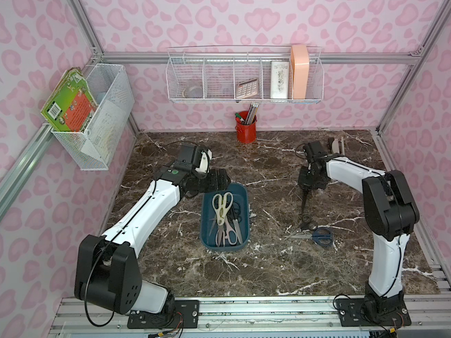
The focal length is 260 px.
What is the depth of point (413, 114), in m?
1.063
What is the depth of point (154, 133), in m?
1.234
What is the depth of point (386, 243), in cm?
56.9
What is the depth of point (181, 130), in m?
1.254
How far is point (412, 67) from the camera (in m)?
0.994
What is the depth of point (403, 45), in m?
0.958
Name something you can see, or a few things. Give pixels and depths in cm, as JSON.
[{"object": "white card pack", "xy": [279, 70], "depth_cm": 93.4}, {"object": "blue handled scissors", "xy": [307, 229], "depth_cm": 91.8}, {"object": "pink box on shelf", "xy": [300, 60], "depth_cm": 82.6}, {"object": "pens in cup", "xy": [252, 112], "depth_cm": 113.9}, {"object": "small pink calculator", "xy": [246, 89], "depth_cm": 96.1}, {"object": "red pen cup", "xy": [245, 134], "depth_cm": 117.4}]
